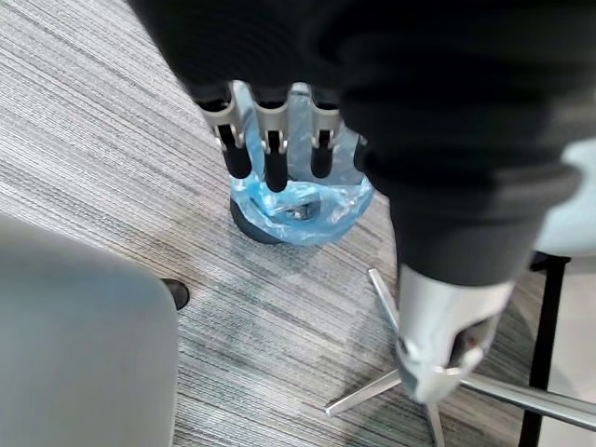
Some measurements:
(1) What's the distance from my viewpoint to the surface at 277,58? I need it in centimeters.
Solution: 5.6 cm
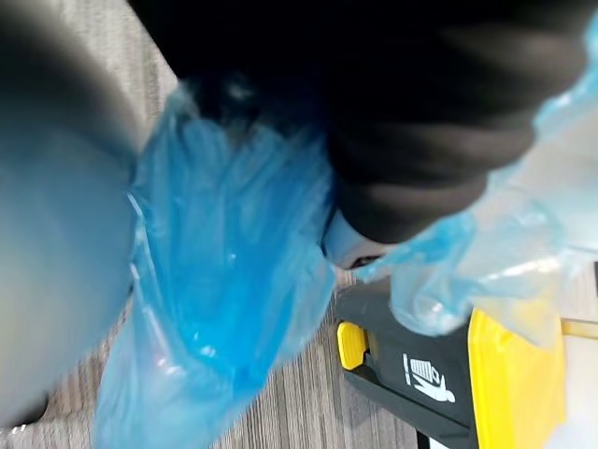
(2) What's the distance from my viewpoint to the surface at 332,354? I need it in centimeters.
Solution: 77.9 cm
